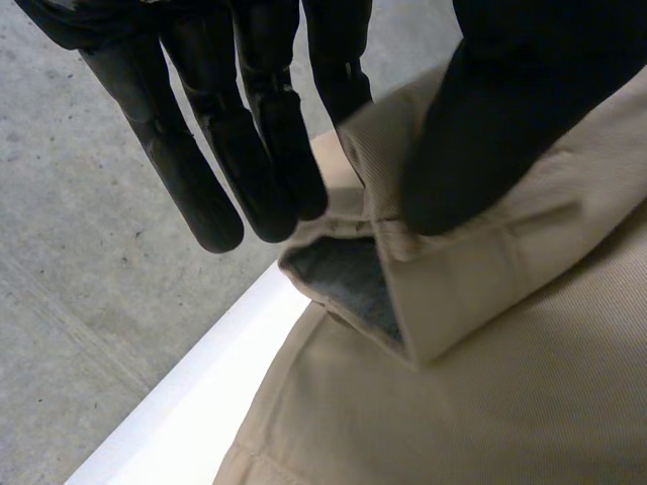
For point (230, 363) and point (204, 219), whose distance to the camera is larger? Point (230, 363) is further.
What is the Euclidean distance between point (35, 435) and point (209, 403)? Approximately 22.2 cm.
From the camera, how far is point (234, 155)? Its depth is about 12.8 cm.
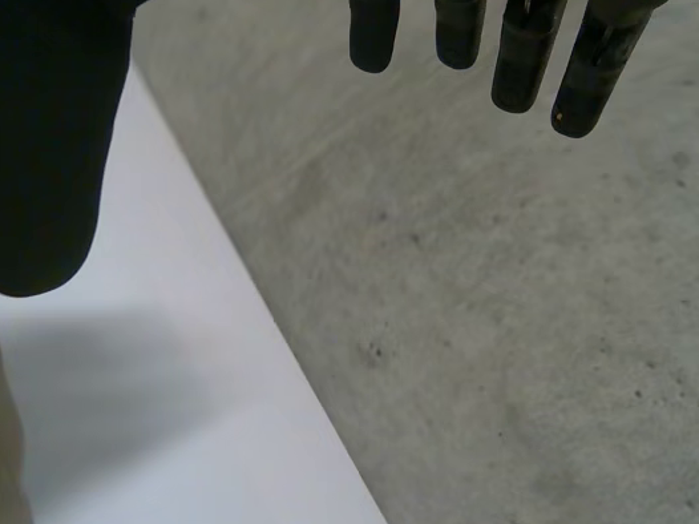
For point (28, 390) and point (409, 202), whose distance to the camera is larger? Point (409, 202) is further.
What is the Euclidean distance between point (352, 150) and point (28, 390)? Approximately 35.3 cm.
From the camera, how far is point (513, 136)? Its depth is about 49.1 cm.
